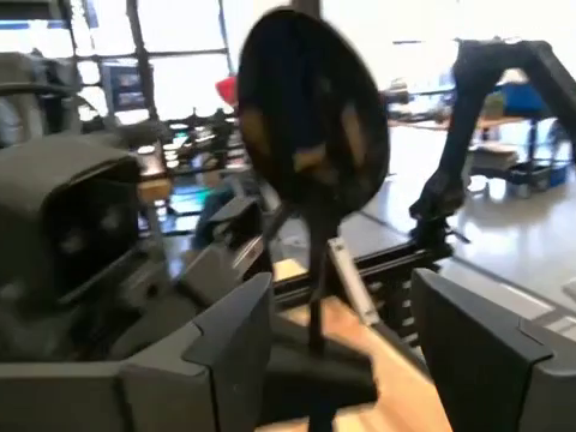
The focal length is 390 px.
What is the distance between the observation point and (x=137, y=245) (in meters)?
0.178

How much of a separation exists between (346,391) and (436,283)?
0.067 m

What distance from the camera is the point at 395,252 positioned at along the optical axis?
759 mm

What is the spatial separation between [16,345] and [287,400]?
108 mm

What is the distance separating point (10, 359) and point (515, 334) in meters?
0.180

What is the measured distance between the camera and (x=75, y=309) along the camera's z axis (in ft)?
0.480

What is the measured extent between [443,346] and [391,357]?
467 mm

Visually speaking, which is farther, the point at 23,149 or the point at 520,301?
the point at 520,301

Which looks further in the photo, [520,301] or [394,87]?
[394,87]

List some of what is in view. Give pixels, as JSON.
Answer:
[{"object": "spoon", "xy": [311, 120]}]

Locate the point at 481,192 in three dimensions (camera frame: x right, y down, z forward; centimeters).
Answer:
(180.0, -21.7, 352.0)

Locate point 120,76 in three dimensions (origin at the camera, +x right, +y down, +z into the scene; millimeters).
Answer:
(-942, -789, 2233)

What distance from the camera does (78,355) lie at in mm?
141

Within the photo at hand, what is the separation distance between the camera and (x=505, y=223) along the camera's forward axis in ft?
9.663

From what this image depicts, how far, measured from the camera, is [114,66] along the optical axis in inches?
88.81

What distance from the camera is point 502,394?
63 millimetres

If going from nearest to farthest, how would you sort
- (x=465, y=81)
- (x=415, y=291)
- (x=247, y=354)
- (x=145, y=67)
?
(x=247, y=354)
(x=415, y=291)
(x=465, y=81)
(x=145, y=67)

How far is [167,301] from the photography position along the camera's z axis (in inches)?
6.18
